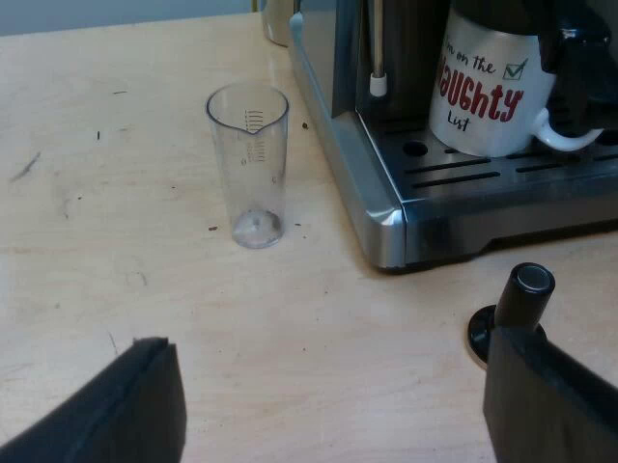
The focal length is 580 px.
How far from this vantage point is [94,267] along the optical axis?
0.420 m

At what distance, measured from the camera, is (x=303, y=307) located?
15.73 inches

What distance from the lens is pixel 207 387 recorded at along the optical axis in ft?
1.172

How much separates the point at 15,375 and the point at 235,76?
359mm

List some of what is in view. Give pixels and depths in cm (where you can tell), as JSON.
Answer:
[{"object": "espresso machine", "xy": [386, 207], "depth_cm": 39.1}, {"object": "measuring glass", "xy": [250, 164]}, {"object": "table", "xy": [115, 193], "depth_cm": 47.5}, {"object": "black-knob tamper", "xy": [520, 294], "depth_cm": 33.1}]

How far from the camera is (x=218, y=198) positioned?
0.472 m

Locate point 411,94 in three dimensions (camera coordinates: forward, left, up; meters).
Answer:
(0.458, -0.074, 0.119)

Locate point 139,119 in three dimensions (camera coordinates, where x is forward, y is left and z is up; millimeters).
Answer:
(544, 164, 118)

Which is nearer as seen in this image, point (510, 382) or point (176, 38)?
point (510, 382)

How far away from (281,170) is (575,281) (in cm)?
22.2

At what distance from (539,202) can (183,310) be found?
0.253 metres

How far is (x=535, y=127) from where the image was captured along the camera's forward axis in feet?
1.343

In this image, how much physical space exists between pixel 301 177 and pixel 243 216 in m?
0.097

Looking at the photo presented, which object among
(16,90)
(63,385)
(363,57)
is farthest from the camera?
(16,90)

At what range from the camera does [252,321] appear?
39.1cm

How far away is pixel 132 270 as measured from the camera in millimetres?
419

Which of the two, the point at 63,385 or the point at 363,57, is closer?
the point at 63,385

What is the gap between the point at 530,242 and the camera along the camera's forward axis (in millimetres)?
445
